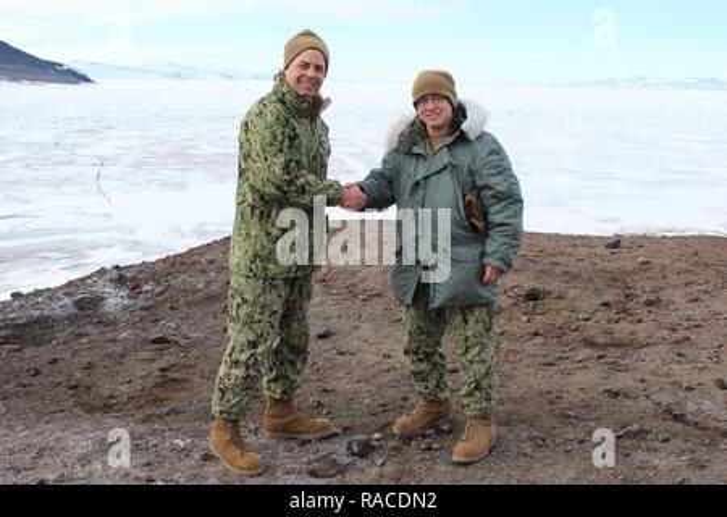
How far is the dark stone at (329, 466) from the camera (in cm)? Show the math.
Opposite edges: (306, 466), (352, 463)
Actual span ≈ 21.2 cm
Span in pixels = √((352 - 306)² + (466 - 463)²) = 46 px
Focal length ≈ 870 px
Distance = focal length · actual span / span in pixels = 870 · 21.2 / 46 = 401.0 cm
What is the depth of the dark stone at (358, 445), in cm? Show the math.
Opposite edges: (345, 447), (375, 447)
Actual span ≈ 14.2 cm
Span in pixels = 375 - 345 = 30 px
Distance = focal length · actual span / span in pixels = 870 · 14.2 / 30 = 411.8 cm
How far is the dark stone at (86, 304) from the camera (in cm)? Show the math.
Opposite edges: (73, 305), (103, 299)
Actual span ≈ 27.5 cm
Span in pixels = √((103 - 73)² + (305 - 299)²) = 31 px
Distance = focal length · actual span / span in pixels = 870 · 27.5 / 31 = 771.8 cm
